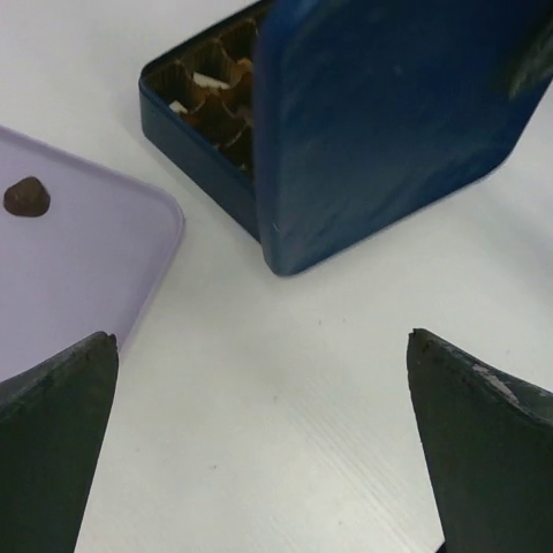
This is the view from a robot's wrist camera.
Which way must the camera pan, left or right, for the lilac tray located at 2,287 to leave the frame without ever passing the middle?
Right

To centre the lid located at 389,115 in the frame, would a right or left pan of the camera help?
Right

